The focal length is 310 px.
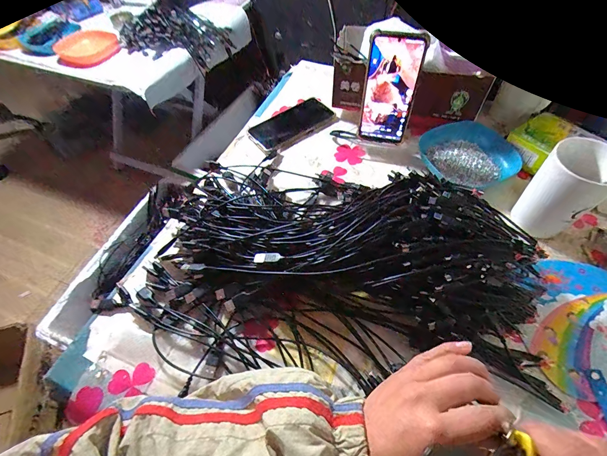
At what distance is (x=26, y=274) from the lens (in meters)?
1.07

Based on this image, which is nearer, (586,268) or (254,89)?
(586,268)

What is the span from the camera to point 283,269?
0.37 m

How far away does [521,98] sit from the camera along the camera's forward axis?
56.0 centimetres

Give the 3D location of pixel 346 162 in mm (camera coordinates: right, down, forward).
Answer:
(74, -113, 543)

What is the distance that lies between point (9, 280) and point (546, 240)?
4.797 feet

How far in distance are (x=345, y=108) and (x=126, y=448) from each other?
566mm

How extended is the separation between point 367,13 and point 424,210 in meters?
0.92

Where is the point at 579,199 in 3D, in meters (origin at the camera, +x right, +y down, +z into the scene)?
(0.332, -0.034, 0.378)

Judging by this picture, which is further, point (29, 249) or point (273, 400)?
point (29, 249)

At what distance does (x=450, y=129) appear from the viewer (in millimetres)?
541

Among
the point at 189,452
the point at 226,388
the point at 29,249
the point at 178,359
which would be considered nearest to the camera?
the point at 189,452

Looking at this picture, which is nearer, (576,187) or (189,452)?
(189,452)

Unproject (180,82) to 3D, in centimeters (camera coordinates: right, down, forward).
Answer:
(-33.5, -39.4, 85.7)

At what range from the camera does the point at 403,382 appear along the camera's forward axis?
0.26m

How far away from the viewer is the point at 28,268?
106.6 centimetres

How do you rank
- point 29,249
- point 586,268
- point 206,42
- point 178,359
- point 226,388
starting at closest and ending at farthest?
point 226,388
point 178,359
point 586,268
point 206,42
point 29,249

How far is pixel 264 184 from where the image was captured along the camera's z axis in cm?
51.2

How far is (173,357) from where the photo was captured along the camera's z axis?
1.224 ft

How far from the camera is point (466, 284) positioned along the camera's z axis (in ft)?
1.11

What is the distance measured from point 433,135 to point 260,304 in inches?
15.81

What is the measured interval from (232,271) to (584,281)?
445mm

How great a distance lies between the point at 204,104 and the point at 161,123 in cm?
18.8
